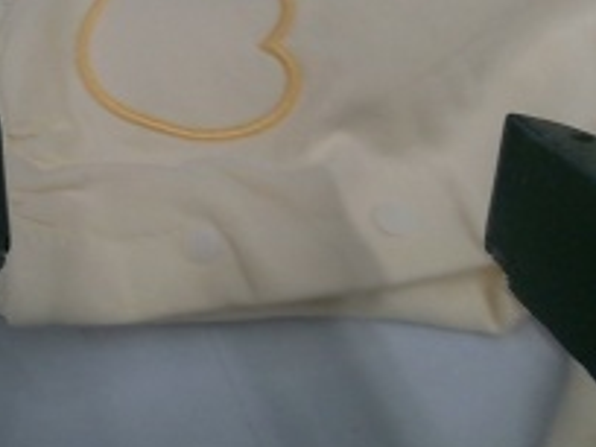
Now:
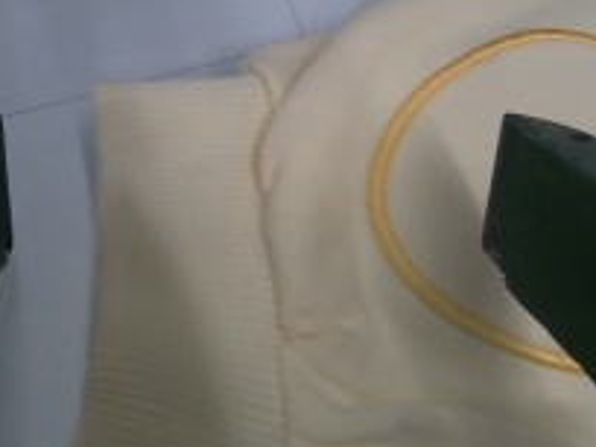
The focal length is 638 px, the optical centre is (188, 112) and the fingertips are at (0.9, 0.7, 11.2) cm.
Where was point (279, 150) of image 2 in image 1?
[7, 30]
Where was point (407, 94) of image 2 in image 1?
out of view
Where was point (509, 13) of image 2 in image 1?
out of view
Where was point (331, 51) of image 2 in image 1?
out of view
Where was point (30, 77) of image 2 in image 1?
out of view
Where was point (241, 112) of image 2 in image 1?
out of view
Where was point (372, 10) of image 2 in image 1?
out of view
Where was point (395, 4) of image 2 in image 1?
out of view
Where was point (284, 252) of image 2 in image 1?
[8, 88]
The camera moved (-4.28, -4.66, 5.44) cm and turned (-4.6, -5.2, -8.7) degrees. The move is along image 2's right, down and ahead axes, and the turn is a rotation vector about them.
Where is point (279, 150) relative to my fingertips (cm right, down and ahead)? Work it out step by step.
Same point in image 1: (7, 30)
Lens distortion: small
Corrected for the turn = (7, 30) rotated by (4.6, 5.2, 8.7) degrees = (84, -42)
Shift in x = 84 − 279 = -195 px
Pixels from centre = 84 − 188 = -104 px
Depth = (focal length × move right − pixels from centre × move ahead) ÷ shift = (638 × (-4.28) − (-104) × 5.44) ÷ (-195) = (-2730.64 − (-565.76)) ÷ (-195) = -2164.88 ÷ (-195) = 11.1 cm
Right of the camera = (x − centre x) × depth ÷ focal length = (279 − 188) × 11.1 ÷ 638 = 1.6 cm
Down from the camera = (y − centre y) × depth ÷ focal length = (150 − 112) × 11.1 ÷ 638 = 0.7 cm
Offset = (right, down, depth) − fingertips = (1.6, 0.7, 11.1) − (0.9, 0.7, 11.2) = (0.7, 0.0, -0.1) cm
Is that point where the fingertips would close? yes
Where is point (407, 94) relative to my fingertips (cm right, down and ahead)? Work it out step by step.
Same point in image 1: out of view, so can't triangulate
Depth by eye ≈ 11.9 cm
Right of the camera = (x − centre x) × depth ÷ focal length = (407 − 188) × 11.9 ÷ 638 = 4.1 cm
Down from the camera = (y − centre y) × depth ÷ focal length = (94 − 112) × 11.9 ÷ 638 = -0.3 cm
Offset = (right, down, depth) − fingertips = (4.1, -0.3, 11.9) − (0.9, 0.7, 11.2) = (3.2, -1.0, 0.7) cm
Is that point where the fingertips would close? maybe
